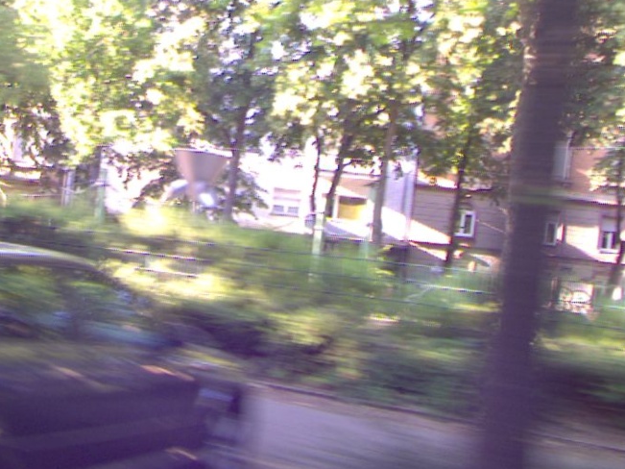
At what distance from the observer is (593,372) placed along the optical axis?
31.2ft

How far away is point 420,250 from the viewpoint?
51.7 meters

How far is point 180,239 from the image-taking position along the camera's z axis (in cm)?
1214

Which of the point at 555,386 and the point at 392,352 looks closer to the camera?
the point at 555,386

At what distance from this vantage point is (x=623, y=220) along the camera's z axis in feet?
168

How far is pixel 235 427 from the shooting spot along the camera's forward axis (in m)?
5.94

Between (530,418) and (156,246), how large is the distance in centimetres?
836

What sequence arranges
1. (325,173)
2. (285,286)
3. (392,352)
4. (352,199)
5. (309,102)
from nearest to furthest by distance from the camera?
(392,352), (285,286), (309,102), (325,173), (352,199)

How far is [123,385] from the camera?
458 cm

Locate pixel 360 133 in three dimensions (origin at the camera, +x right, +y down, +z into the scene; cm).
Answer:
(179, -385, 3871)

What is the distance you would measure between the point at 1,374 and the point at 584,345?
7.72 m

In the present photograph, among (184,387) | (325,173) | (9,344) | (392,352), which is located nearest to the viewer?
(9,344)

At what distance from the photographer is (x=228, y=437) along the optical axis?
5.79 m

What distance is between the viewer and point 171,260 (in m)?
12.1

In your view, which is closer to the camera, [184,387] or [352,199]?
[184,387]

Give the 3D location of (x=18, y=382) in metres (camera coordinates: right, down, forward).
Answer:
(-1.25, 0.61, 3.89)

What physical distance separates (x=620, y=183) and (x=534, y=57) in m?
40.9

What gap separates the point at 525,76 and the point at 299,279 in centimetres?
719

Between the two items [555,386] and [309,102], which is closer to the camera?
[555,386]

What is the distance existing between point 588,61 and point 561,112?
0.25m

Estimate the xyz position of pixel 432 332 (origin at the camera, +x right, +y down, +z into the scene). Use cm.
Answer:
(130, 105, 1085)

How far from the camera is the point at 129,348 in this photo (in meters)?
4.78

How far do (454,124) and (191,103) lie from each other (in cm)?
1456
